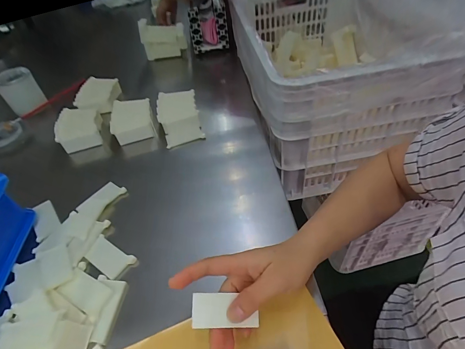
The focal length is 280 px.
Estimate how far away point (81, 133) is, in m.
0.578
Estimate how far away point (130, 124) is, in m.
0.577
